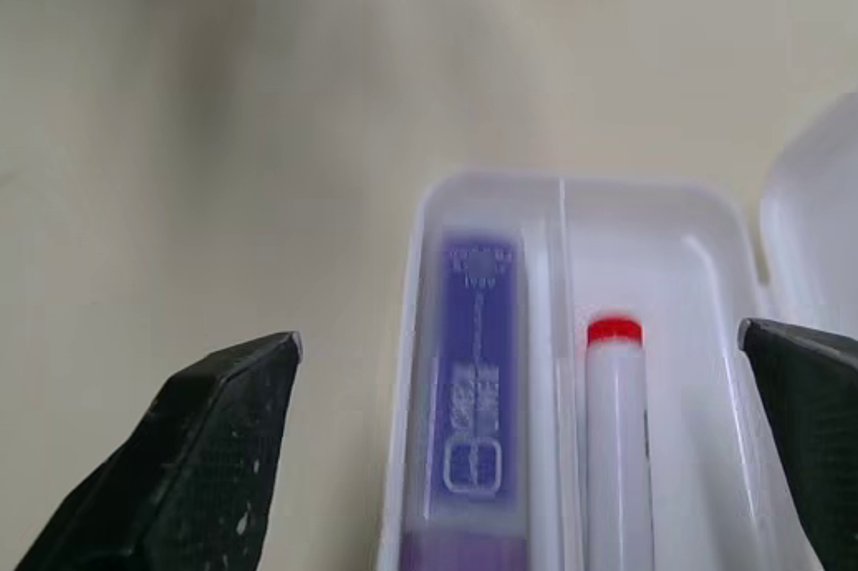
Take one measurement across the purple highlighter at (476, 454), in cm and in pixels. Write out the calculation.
Real span ≈ 2.7 cm
Edges: (408, 454), (525, 454)
Span in the image = 525 - 408 = 117 px
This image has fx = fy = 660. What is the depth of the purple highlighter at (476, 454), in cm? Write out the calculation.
Depth = focal length · real span / span in the image = 660 · 2.7 / 117 = 15.2 cm
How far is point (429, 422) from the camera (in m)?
0.15
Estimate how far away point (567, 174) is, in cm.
20.4
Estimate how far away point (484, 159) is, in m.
0.20
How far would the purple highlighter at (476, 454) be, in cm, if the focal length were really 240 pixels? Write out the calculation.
Depth = focal length · real span / span in the image = 240 · 2.7 / 117 = 5.5 cm
